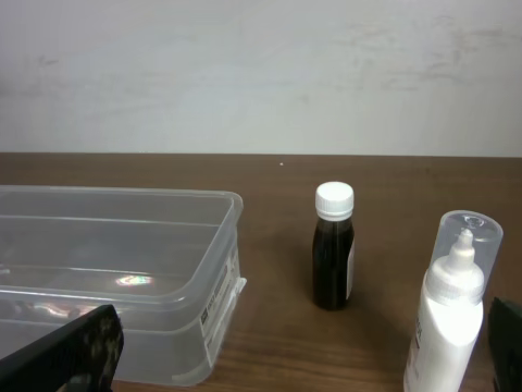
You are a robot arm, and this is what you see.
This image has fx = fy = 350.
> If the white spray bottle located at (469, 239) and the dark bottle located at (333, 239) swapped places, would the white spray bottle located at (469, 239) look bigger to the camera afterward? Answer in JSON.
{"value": "no"}
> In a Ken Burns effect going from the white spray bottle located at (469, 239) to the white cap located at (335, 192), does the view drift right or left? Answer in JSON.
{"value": "left"}
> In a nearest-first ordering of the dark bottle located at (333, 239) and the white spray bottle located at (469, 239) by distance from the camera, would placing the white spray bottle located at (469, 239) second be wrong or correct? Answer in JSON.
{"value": "wrong"}
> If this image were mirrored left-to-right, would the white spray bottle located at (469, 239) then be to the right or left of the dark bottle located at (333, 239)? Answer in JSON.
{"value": "left"}
